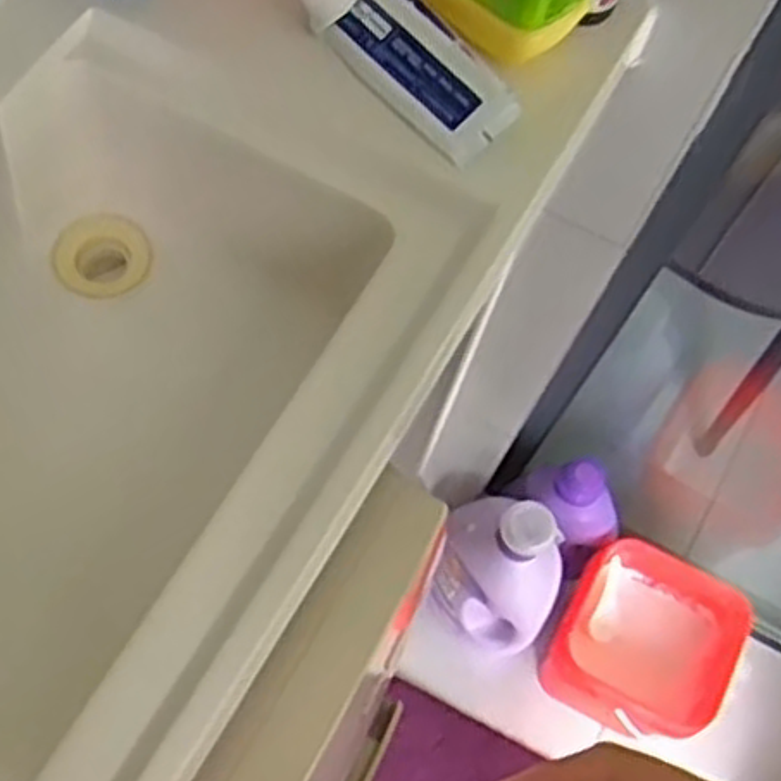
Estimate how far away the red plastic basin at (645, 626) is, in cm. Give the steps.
Edges: (564, 604), (729, 687)
Real size ≈ 24.7 cm
Size in the image = √((729 − 564)² + (687 − 604)²) = 185 px
Focal length ≈ 1050 px
Distance = focal length × real size ÷ size in the image = 1050 × 24.7 ÷ 185 = 140.2 cm
